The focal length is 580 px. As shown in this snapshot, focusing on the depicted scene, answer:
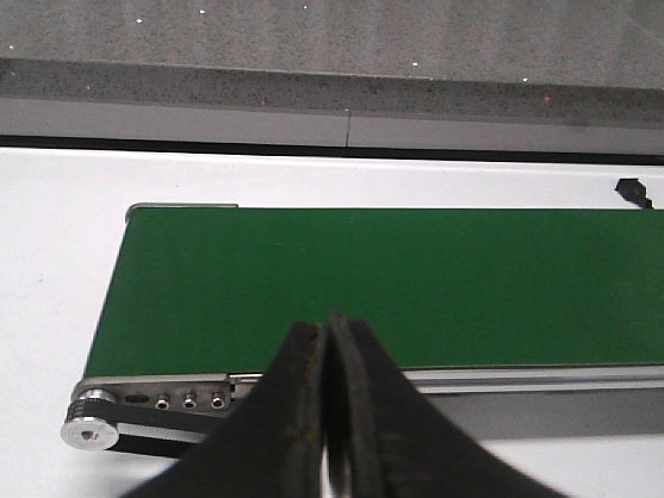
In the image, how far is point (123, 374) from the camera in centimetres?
31.2

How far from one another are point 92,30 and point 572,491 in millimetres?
583

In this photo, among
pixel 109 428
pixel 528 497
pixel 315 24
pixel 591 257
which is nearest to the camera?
pixel 528 497

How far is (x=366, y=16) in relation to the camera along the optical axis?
2.265 ft

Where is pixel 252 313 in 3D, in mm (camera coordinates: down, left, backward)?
(39, 48, -355)

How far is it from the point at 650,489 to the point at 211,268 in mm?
301

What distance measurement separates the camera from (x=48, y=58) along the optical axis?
535 millimetres

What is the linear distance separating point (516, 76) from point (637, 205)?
17.7cm

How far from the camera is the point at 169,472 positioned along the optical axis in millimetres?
68

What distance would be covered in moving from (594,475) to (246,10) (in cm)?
58.1

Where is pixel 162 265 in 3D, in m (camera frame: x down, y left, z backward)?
(0.010, 0.110, -0.380)

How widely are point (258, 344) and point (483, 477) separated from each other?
10.93 inches

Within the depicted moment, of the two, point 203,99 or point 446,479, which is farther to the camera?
point 203,99

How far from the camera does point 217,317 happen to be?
0.350 metres

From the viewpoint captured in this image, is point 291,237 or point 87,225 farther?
point 87,225

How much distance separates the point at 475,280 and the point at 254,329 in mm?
150

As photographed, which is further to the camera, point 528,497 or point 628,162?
point 628,162

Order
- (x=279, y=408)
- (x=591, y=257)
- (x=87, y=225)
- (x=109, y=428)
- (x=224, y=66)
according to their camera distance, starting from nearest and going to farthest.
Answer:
(x=279, y=408) → (x=109, y=428) → (x=591, y=257) → (x=87, y=225) → (x=224, y=66)

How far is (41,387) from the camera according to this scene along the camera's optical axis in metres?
0.382

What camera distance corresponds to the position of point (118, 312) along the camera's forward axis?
1.137ft

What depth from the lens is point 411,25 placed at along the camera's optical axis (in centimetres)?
67.7

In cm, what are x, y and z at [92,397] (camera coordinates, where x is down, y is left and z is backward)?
(7.5, 12.1, -30.0)

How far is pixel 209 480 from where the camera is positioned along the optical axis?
0.066m
